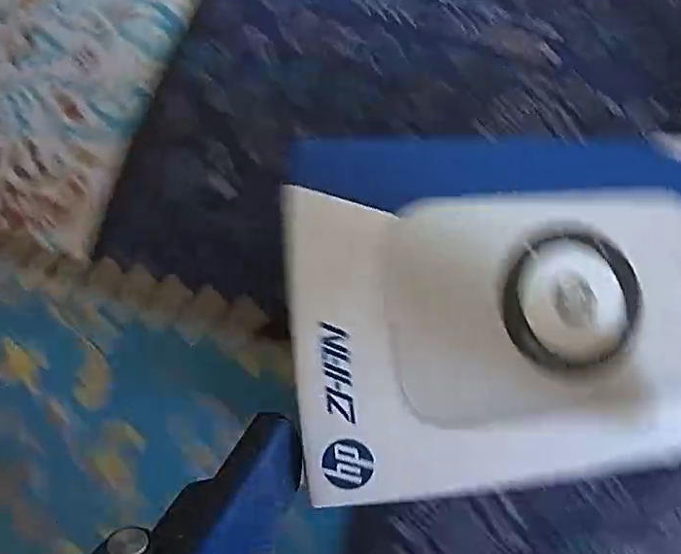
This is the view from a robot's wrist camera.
Could you tell me how far apart the point at 97,285 and the point at 566,82 really are? Roughly is fine.
14 cm
Depth to the point at 433,131, please. Roughly is fine.
16 cm
camera to the point at 459,257 distance pls
Roughly is fine.
11 cm
